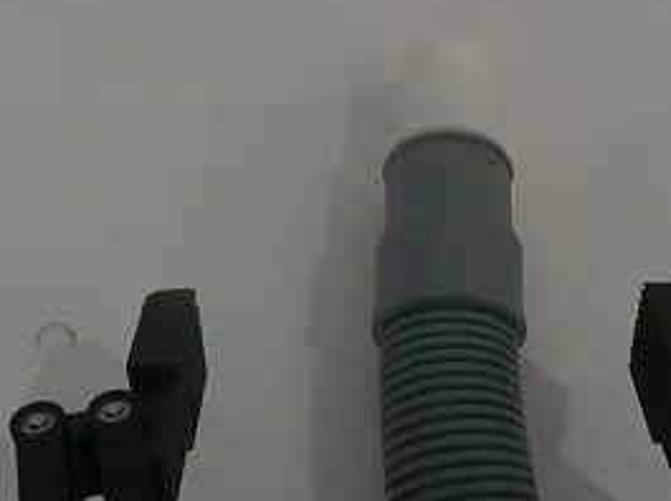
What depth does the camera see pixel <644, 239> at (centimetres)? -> 22.1 centimetres
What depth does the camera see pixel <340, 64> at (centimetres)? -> 25.1 centimetres
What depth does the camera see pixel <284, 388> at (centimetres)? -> 20.5 centimetres
